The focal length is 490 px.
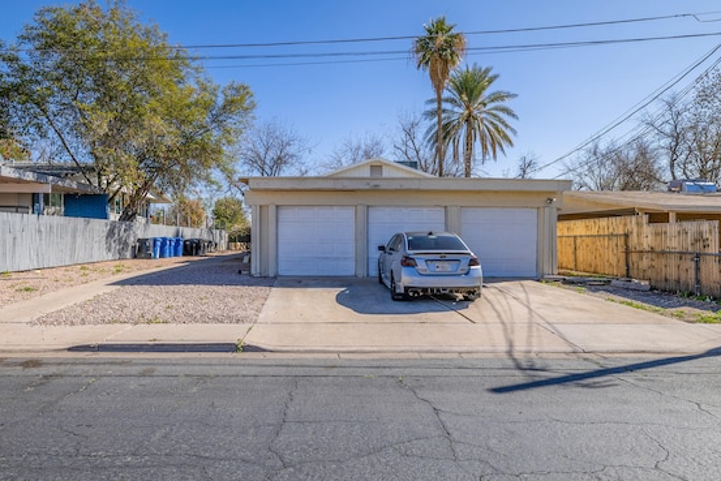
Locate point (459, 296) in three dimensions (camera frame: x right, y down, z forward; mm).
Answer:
(2355, 1333, 11761)

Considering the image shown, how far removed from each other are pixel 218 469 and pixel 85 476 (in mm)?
871

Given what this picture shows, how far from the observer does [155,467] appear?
348cm

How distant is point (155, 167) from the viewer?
27.2 m

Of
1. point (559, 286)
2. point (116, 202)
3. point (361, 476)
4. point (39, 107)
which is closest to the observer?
point (361, 476)

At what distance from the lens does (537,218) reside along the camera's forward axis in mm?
15835

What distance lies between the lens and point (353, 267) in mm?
15394

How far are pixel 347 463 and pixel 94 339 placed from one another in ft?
18.2

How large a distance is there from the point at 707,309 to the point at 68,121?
88.2 ft

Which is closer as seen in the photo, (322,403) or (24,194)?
(322,403)

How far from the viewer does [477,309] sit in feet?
33.7

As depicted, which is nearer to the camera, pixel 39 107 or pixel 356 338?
pixel 356 338

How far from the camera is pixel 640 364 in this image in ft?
21.7

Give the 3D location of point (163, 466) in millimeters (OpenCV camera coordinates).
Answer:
(-1392, 1596, 3502)

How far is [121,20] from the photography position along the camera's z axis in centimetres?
2459

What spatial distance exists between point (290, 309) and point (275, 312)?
36cm

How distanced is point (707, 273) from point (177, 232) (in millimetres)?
31159

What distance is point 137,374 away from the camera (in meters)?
5.85

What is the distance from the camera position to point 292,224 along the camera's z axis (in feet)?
50.3

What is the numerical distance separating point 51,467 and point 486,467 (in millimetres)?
3064

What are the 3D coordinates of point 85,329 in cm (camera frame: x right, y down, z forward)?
(-459, 148, 823)

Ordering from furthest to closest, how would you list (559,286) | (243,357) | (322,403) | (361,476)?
(559,286) > (243,357) > (322,403) > (361,476)
